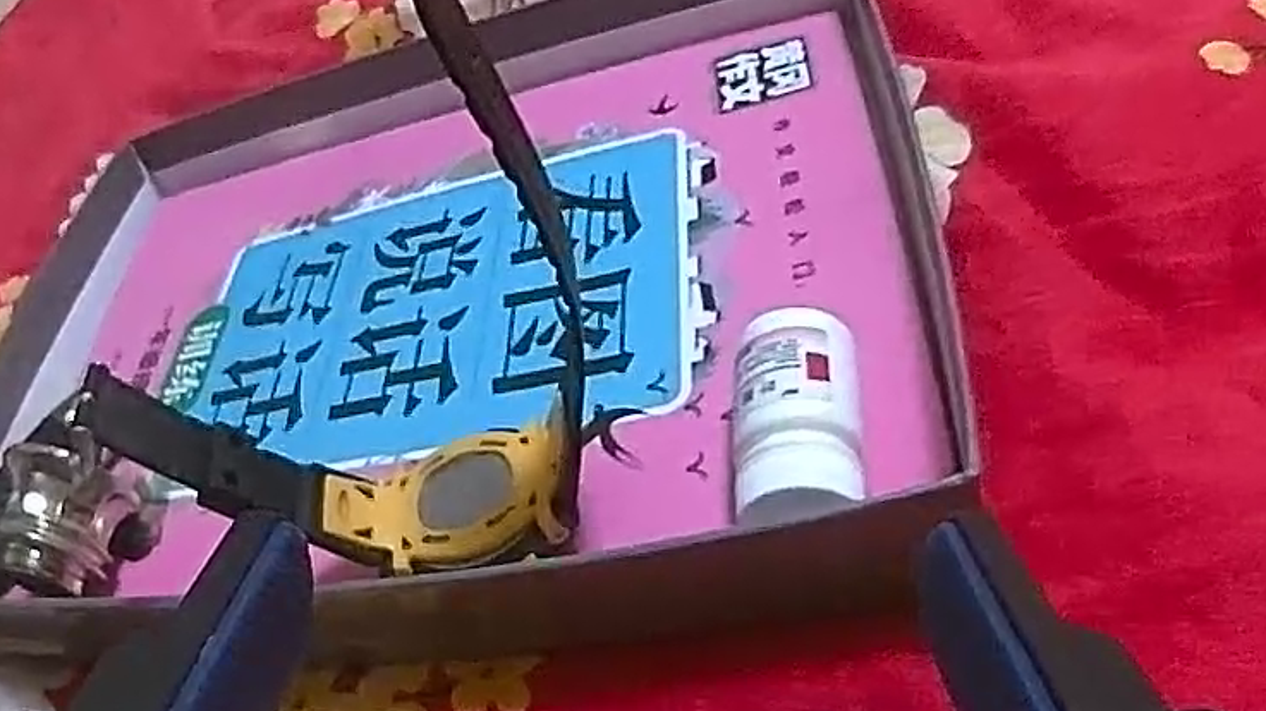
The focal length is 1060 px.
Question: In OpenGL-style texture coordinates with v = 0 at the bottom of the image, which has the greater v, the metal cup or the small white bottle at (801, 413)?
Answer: the small white bottle

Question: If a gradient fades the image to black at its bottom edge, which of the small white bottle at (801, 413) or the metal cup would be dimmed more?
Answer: the metal cup

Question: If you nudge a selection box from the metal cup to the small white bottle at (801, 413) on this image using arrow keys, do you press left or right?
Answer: right

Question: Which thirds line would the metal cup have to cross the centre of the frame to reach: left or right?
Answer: right

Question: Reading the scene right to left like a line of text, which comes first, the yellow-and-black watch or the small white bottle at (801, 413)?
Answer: the small white bottle

